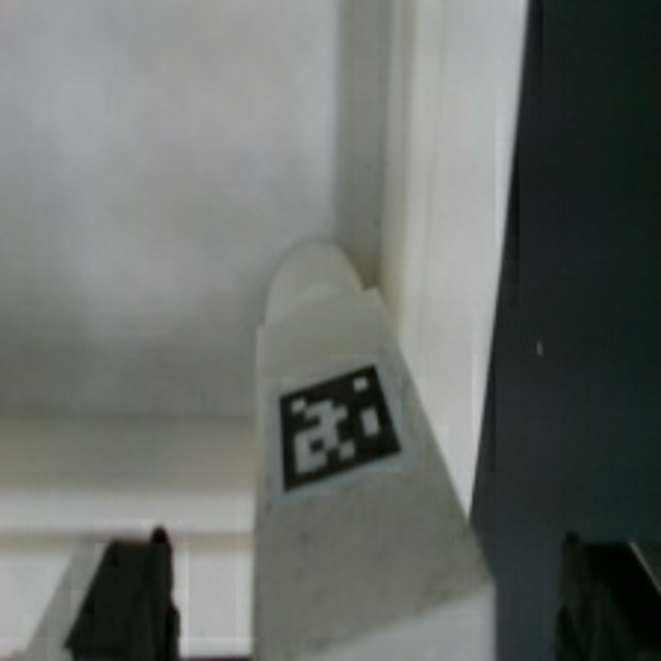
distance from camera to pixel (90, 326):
13.9 cm
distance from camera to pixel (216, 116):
13.2 cm
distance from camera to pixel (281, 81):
13.3 cm
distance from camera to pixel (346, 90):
13.6 cm
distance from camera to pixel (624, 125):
15.3 cm
